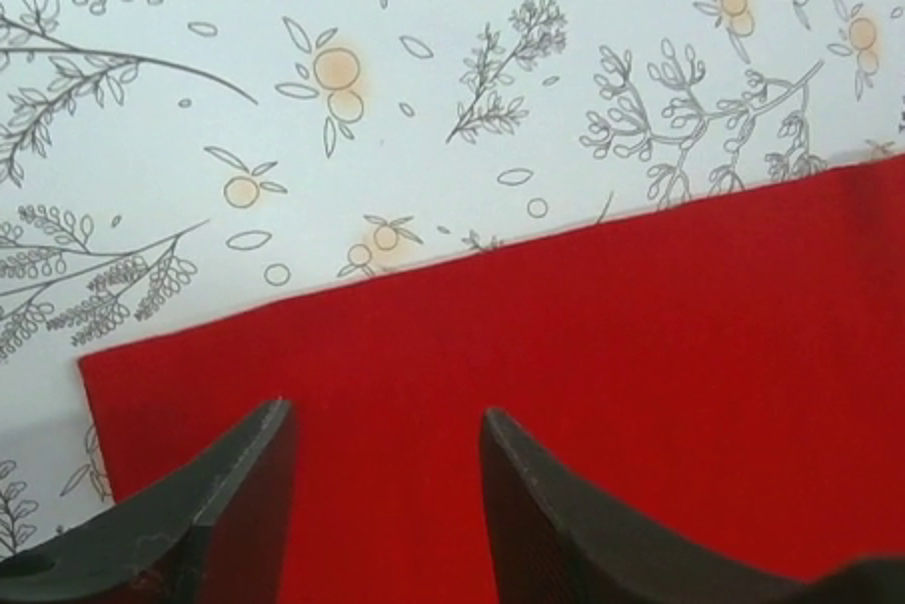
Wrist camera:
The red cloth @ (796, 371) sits 18 cm from the gripper's fingertips.
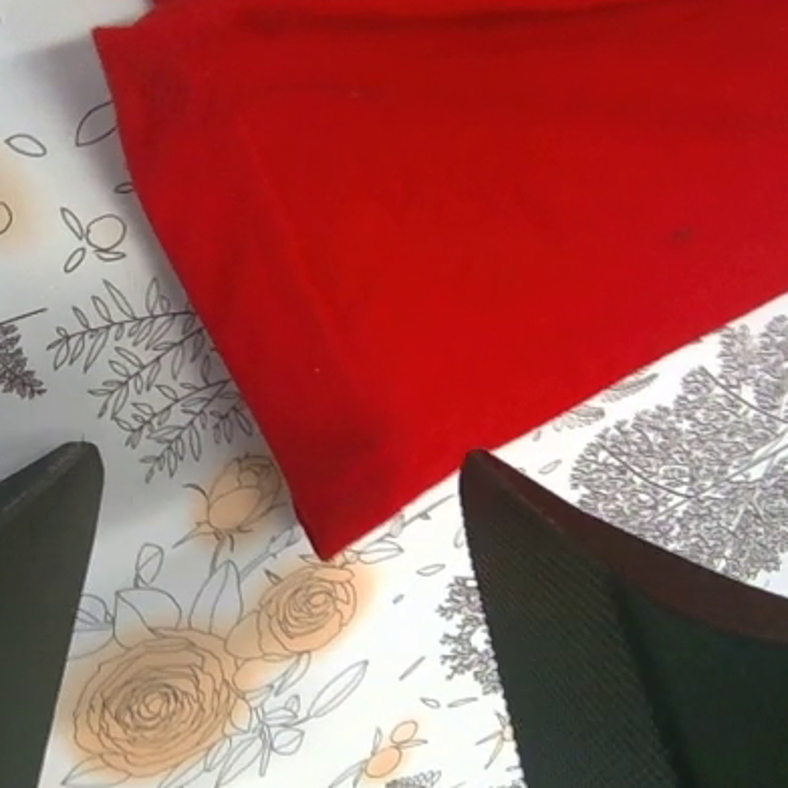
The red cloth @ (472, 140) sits 8 cm from the gripper's fingertips.
